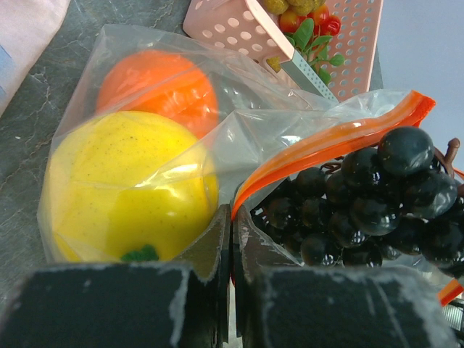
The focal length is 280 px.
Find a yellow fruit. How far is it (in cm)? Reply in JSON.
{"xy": [106, 206], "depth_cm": 11.1}
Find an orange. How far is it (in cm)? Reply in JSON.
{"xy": [154, 81], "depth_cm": 16.8}
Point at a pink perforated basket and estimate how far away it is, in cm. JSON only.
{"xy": [239, 25], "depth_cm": 20.8}
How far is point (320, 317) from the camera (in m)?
0.030
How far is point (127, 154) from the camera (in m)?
0.118
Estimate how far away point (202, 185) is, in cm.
13.2
